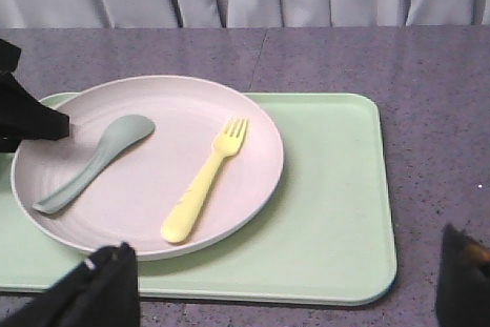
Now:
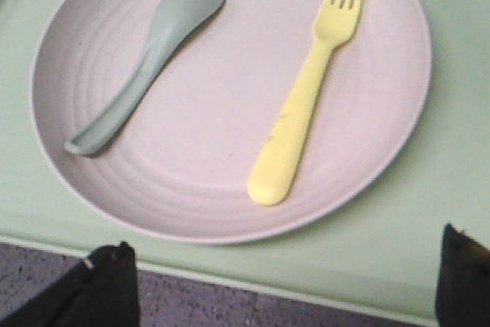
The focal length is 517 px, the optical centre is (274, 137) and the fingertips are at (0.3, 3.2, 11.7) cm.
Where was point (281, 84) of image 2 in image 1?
[188, 176]
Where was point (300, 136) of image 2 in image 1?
[199, 201]
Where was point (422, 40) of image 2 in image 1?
[279, 152]
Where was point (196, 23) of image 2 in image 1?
[132, 140]
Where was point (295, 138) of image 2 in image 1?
[196, 202]
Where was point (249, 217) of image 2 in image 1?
[162, 252]
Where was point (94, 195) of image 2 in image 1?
[57, 235]
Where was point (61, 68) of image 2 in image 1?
[33, 162]
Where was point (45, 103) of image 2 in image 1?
[21, 181]
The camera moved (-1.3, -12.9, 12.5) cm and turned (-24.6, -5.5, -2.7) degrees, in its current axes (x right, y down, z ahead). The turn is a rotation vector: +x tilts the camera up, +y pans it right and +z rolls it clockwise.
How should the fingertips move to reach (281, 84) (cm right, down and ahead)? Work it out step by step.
Same point in image 1: (188, 176)
Lens distortion: small
With the camera's turn undone = (188, 176) rotated by (24.6, 5.5, 2.7) degrees = (239, -57)
Disparity in y = -57 - 84 = -141 px
Pixels from centre = -57 - 137 = -194 px
Depth = (focal length × move down - pixels from centre × move ahead) / disparity = (517 × (-12.9) - (-194) × 12.5) / (-141) = (-6669.3 - (-2425)) / (-141) = -4244.3 / (-141) = 30.1 cm
Right of the camera = (x - centre x) × depth / focal length = (281 - 274) × 30.1 / 517 = 0.4 cm
Down from the camera = (y - centre y) × depth / focal length = (84 - 137) × 30.1 / 517 = -3.1 cm
Offset = (right, down, depth) - fingertips = (0.4, -3.1, 30.1) - (0.3, 3.2, 11.7) = (0.1, -6.3, 18.4) cm
If I closed now, would that point be between the fingertips? no
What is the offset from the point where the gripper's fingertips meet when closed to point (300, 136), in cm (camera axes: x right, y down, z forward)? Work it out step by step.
Same point in image 1: (199, 201)
Lens distortion: small
With the camera's turn undone = (199, 201) rotated by (24.6, 5.5, 2.7) degrees = (250, -29)
Disparity in y = -29 - 136 = -165 px
Pixels from centre = -29 - 137 = -166 px
Depth = (focal length × move down - pixels from centre × move ahead) / disparity = (517 × (-12.9) - (-166) × 12.5) / (-165) = (-6669.3 - (-2075)) / (-165) = -4594.3 / (-165) = 27.8 cm
Right of the camera = (x - centre x) × depth / focal length = (300 - 274) × 27.8 / 517 = 1.4 cm
Down from the camera = (y - centre y) × depth / focal length = (136 - 137) × 27.8 / 517 = -0.1 cm
Offset = (right, down, depth) - fingertips = (1.4, -0.1, 27.8) - (0.3, 3.2, 11.7) = (1.1, -3.3, 16.1) cm
If I closed now, would that point be between the fingertips? no
